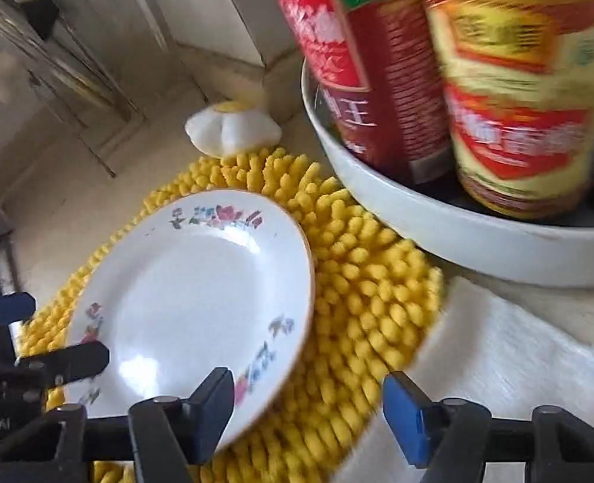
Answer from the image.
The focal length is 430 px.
The depth at the point at (x=66, y=466) is 6.0cm.
The distance from the camera to the point at (x=241, y=394) is 19.4cm.
Between the point at (x=459, y=37) and the point at (x=155, y=338), the one more in the foreground is the point at (x=459, y=37).
Of the two, the point at (x=478, y=274) and the point at (x=223, y=208), the farther is the point at (x=223, y=208).
The point at (x=84, y=332) and the point at (x=155, y=338) sit about 6.0cm from each other.
From the look of it, the point at (x=84, y=332) is 25.9cm from the camera.
